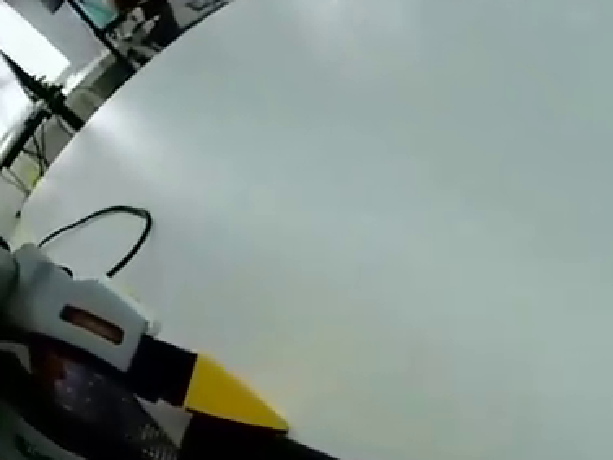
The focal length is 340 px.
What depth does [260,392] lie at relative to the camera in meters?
0.15

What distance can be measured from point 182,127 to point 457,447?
386 mm

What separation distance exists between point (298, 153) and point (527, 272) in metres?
0.17

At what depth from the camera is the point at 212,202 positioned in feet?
0.84

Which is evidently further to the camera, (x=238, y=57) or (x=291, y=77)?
(x=238, y=57)

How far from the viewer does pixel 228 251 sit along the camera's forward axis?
8.53 inches

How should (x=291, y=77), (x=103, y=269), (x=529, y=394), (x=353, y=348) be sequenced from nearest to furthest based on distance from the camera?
1. (x=529, y=394)
2. (x=353, y=348)
3. (x=103, y=269)
4. (x=291, y=77)

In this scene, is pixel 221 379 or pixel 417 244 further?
pixel 417 244

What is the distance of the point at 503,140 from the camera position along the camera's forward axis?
190 millimetres

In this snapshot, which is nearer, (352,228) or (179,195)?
(352,228)

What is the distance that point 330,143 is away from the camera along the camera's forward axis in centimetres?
24.2

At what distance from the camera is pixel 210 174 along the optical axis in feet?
0.92

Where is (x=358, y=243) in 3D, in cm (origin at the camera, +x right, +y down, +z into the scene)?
(2.8, 0.7, 18.4)

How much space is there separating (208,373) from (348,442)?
0.221 feet

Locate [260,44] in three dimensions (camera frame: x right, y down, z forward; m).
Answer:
(-0.058, -0.271, 0.440)

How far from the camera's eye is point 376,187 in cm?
20.2

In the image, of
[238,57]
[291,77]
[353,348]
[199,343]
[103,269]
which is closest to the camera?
[353,348]

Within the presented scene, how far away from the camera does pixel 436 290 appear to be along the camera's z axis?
0.499 feet

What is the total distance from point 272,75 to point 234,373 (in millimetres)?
312

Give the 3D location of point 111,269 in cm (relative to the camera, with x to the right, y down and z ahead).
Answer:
(-16.9, 2.6, 26.4)

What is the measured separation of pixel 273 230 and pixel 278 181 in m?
0.04

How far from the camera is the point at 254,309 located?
183 mm

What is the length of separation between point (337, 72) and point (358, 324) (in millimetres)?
248
